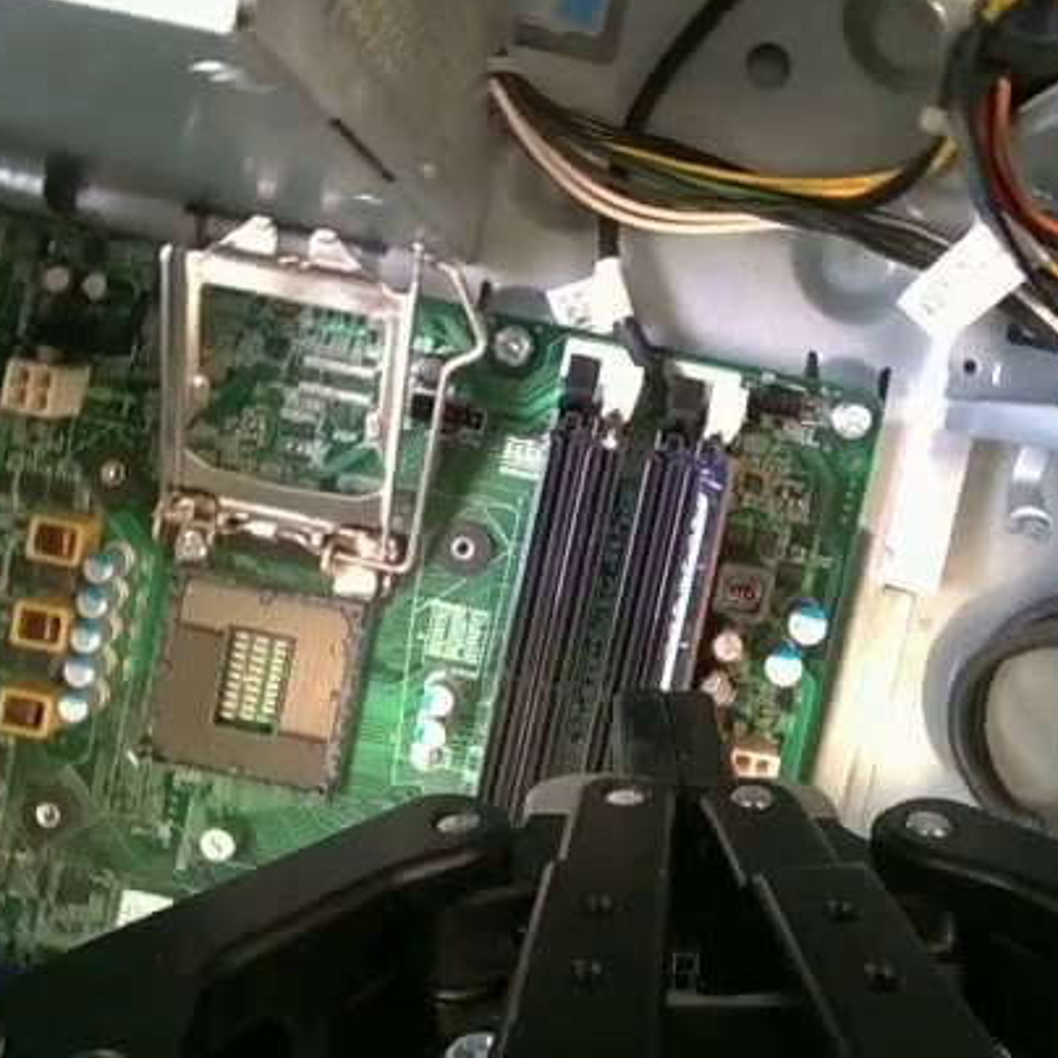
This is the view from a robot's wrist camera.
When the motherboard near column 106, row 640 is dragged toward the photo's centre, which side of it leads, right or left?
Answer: Right
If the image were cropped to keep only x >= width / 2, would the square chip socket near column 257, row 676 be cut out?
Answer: Yes
